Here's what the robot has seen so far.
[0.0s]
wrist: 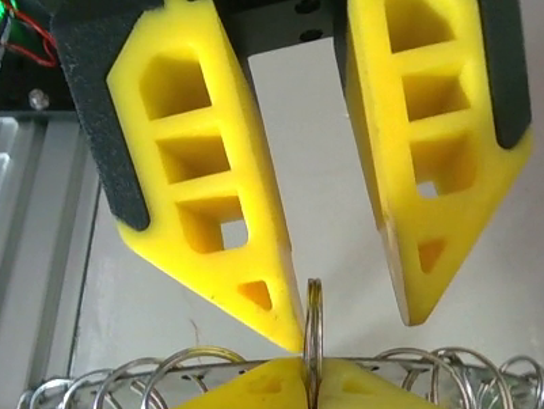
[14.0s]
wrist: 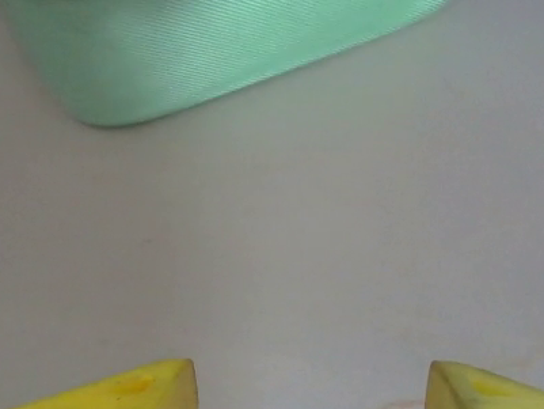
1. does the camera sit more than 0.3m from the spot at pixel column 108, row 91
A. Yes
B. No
B
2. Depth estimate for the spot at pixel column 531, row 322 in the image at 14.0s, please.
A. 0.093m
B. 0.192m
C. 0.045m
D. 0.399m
B
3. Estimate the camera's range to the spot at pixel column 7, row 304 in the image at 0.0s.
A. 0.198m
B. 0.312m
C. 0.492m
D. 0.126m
B
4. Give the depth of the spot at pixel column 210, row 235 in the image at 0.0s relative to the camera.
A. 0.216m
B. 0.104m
B
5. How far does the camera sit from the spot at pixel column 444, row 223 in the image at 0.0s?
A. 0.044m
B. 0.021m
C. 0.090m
C
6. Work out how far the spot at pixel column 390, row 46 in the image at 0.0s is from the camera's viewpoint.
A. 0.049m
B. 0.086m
B
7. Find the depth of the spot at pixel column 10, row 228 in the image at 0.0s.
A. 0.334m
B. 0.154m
A
